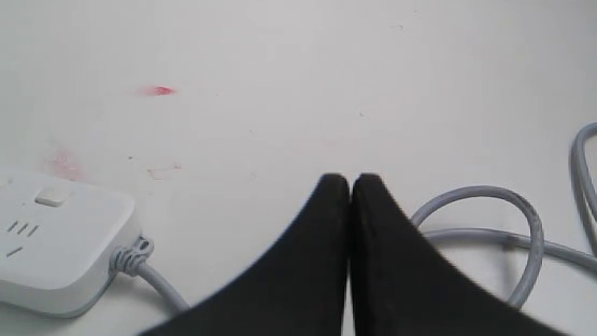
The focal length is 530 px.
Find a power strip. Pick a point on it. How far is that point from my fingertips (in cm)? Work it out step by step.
Where the fingertips would meet: at (350, 240), depth ~ 12.0 cm
Power strip: at (62, 226), depth ~ 29.3 cm
Forward = object depth - fingertip depth = 29.3 - 12.0 = 17.3 cm
Right of the fingertips ~ -15.5 cm
Down from the fingertips ~ 4.0 cm
Straight-line distance = sqrt(forward**2 + right**2 + down**2) = sqrt(17.3**2 + (-15.5)**2 + 4.0**2) = 23.6 cm
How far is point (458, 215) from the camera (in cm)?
36.0
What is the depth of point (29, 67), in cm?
48.4
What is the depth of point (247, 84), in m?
0.479
